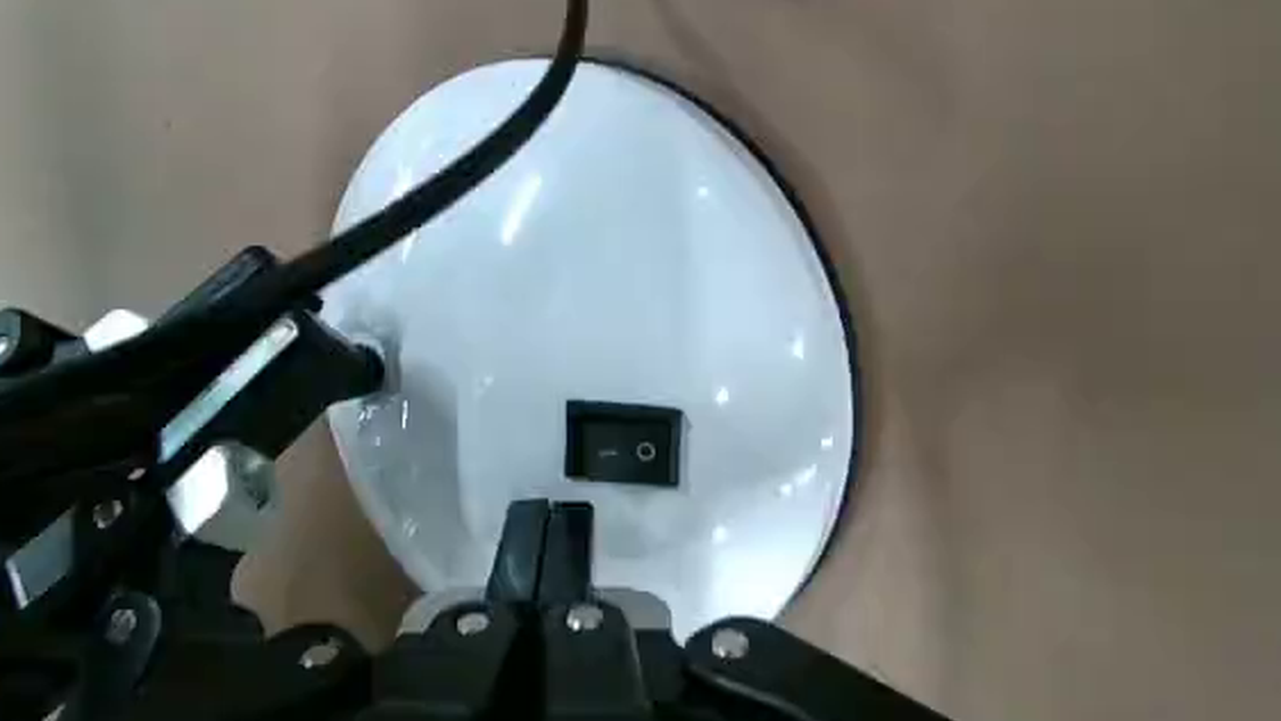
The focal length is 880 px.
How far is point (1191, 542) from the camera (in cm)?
13.8
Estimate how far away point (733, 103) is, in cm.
17.3
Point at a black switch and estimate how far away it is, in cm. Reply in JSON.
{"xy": [624, 449], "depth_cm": 18.0}
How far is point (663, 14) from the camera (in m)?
0.180
